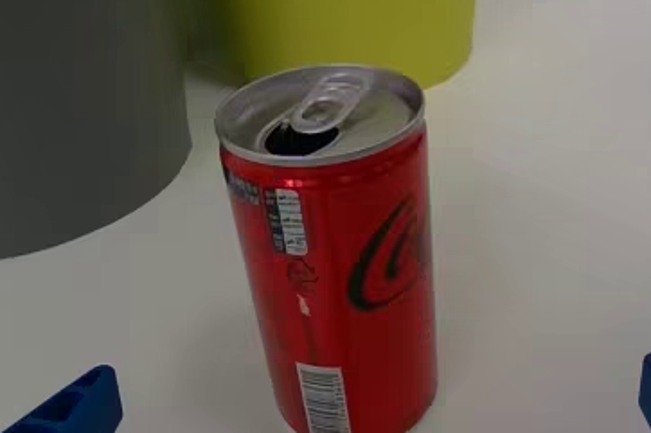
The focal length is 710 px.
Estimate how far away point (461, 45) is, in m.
0.44
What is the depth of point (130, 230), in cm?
32.2
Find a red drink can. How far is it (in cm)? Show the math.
Location: (335, 256)
Edge pixels: (244, 265), (431, 249)
Size in pixels = √((431 - 244)² + (265 - 249)²) = 188 px
Real size ≈ 4.9 cm
Distance from the camera = focal length × real size / size in pixels = 710 × 4.9 / 188 = 18.5 cm
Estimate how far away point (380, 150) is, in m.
0.16
